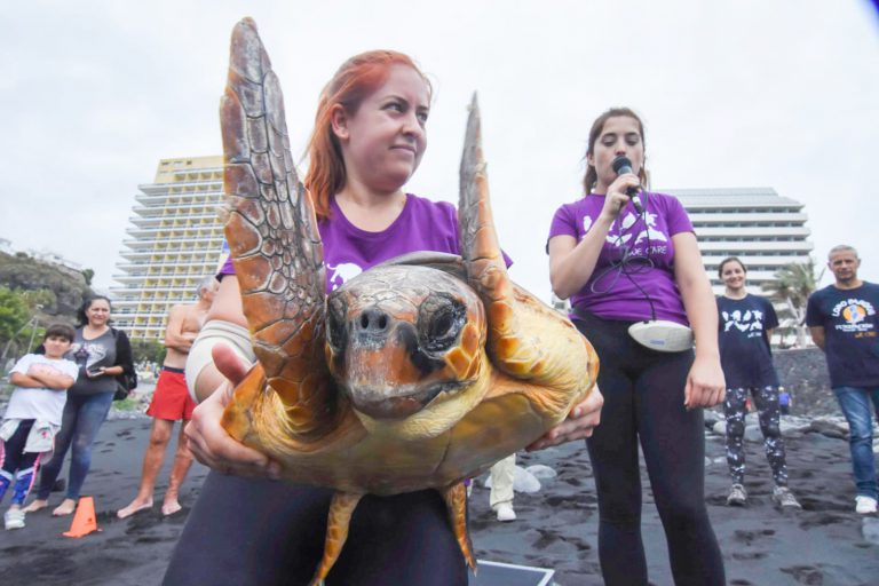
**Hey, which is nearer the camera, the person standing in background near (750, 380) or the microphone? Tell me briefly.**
The microphone, by the look of it.

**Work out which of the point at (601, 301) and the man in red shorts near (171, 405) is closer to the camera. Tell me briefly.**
The point at (601, 301), it seems.

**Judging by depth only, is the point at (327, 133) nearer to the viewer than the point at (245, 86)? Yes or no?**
no

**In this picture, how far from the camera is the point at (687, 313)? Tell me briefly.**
Maybe 1.97 m.

